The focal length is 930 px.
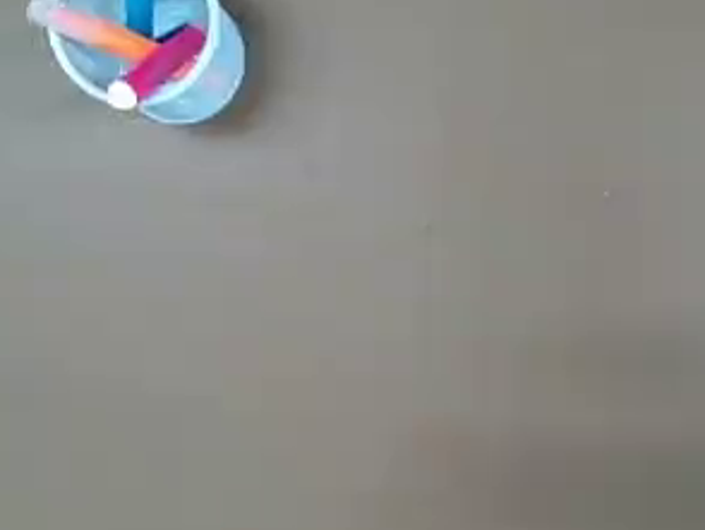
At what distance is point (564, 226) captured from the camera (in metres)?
0.59

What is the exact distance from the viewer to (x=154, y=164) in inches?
24.20

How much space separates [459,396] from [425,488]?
2.56 inches

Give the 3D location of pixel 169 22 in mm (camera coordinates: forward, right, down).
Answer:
(587, -110, -146)

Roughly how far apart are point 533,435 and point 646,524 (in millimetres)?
98

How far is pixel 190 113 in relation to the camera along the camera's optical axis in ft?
1.89

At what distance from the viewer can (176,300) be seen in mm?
617

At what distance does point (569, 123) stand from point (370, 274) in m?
0.16

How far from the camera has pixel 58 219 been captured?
24.45 inches

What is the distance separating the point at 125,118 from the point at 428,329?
0.770 feet

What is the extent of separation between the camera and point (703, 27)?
582 mm

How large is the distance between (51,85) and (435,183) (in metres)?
0.25

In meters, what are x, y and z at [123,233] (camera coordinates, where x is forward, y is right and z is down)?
(0.618, -0.145, -0.019)

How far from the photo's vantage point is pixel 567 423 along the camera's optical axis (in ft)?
1.97

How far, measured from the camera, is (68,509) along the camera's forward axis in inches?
24.78

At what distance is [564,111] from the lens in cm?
59.2

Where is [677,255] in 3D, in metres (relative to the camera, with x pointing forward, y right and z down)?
(0.589, 0.212, -0.006)

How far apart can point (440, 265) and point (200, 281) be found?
15.5 centimetres
